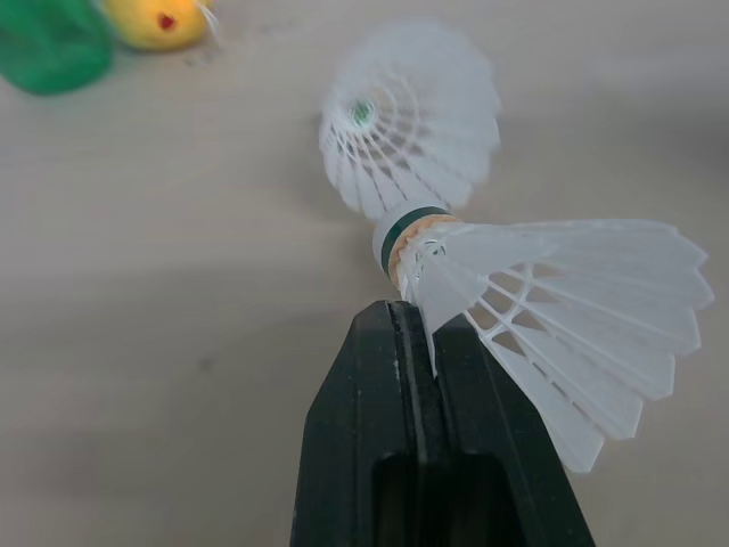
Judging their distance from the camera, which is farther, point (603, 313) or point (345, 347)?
point (603, 313)

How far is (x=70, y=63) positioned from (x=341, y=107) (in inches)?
8.08

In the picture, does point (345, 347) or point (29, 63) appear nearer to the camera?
point (345, 347)

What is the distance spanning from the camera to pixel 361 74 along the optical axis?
0.571 feet

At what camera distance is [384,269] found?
12.5cm

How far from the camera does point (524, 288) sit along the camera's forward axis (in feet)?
0.399

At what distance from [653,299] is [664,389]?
2.2 centimetres

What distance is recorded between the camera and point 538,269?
118 millimetres

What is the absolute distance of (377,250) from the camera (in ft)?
0.432

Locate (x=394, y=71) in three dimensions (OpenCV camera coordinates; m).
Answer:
(0.010, -0.079, 0.175)

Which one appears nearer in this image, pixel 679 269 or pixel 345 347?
pixel 345 347

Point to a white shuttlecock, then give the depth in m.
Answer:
[547,309], 0.118 m

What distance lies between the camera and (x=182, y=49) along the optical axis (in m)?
0.288

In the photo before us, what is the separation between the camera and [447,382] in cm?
6.5

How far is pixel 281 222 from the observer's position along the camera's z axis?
0.160 meters

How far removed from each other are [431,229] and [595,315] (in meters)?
0.047

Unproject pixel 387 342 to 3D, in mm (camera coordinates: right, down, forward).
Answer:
(3, 11, 72)

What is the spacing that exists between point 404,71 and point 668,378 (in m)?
0.137
